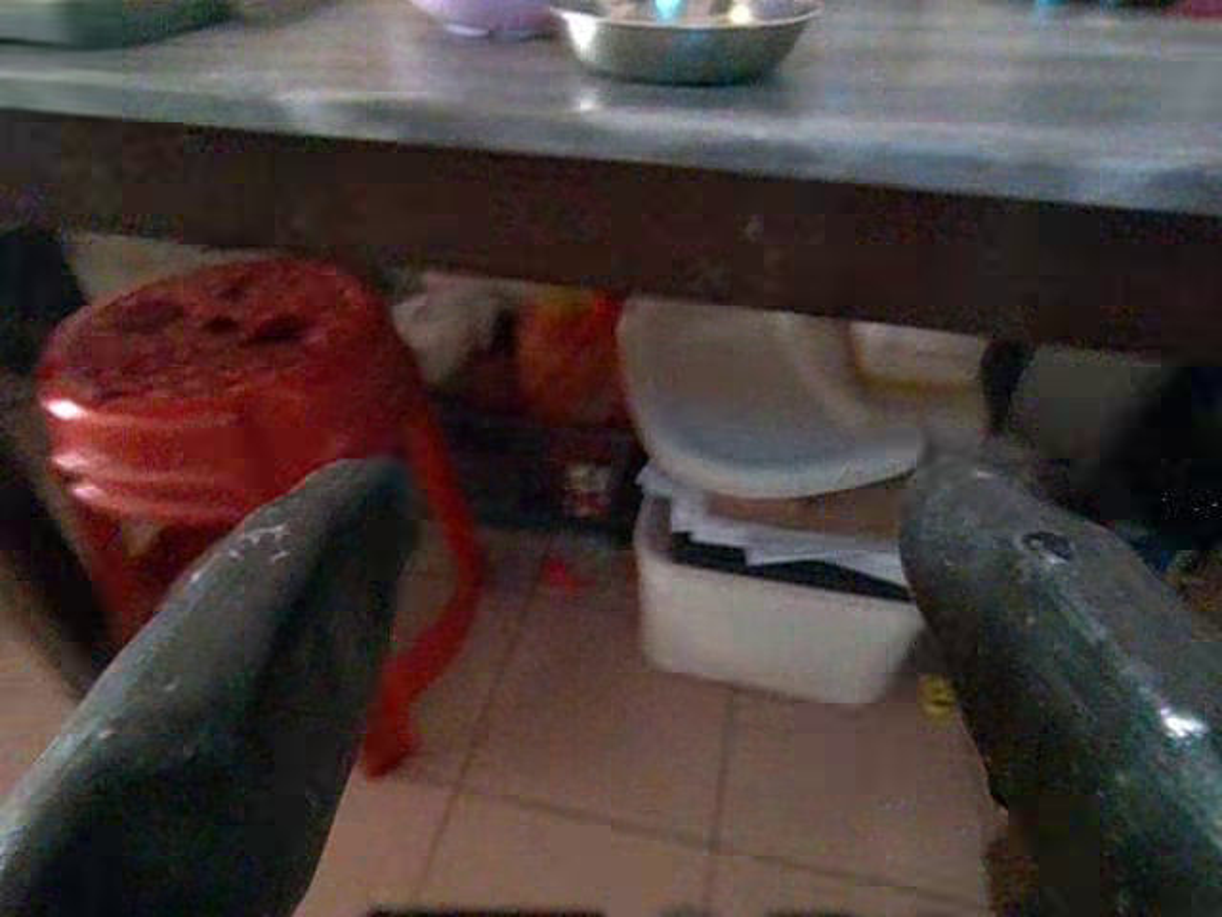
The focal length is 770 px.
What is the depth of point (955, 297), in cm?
35.2
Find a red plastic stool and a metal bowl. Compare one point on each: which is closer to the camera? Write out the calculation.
Red plastic stool: at (201, 390), depth ≈ 59.6 cm
Metal bowl: at (697, 42), depth ≈ 34.2 cm
Comparison: 34.2 < 59.6
Closer: metal bowl
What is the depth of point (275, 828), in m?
0.064
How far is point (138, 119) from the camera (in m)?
0.377
